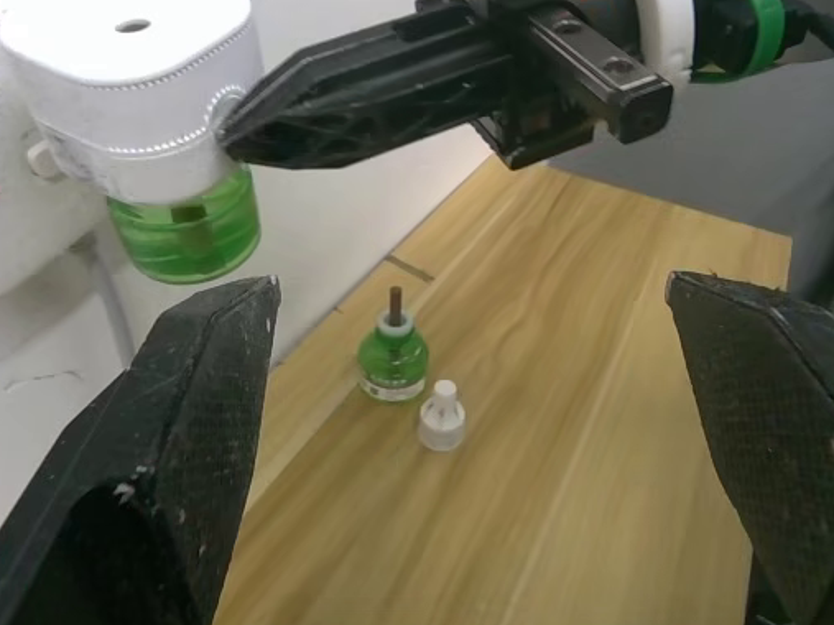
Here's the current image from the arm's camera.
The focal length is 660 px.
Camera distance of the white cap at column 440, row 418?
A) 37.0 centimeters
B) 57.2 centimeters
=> A)
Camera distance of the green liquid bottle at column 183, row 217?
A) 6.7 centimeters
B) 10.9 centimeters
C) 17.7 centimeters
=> C)
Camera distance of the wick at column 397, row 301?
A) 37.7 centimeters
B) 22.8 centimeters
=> A)
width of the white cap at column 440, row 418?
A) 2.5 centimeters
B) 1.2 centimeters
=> A)
